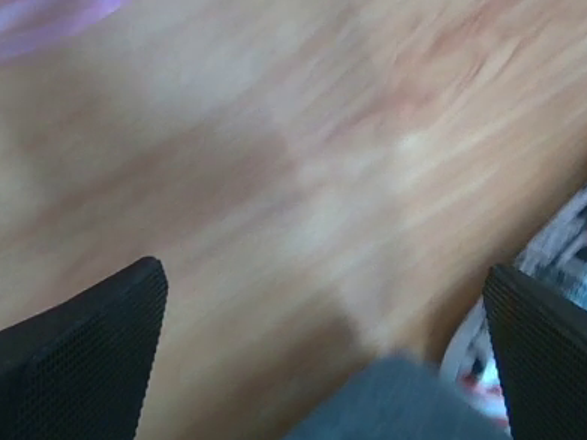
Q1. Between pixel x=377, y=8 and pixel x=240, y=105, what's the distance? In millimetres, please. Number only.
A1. 50

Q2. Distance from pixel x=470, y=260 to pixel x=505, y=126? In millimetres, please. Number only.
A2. 49

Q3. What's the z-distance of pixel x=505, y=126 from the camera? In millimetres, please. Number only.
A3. 222

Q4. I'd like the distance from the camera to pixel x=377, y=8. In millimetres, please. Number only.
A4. 185

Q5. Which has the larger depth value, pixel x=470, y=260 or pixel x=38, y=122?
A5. pixel x=470, y=260

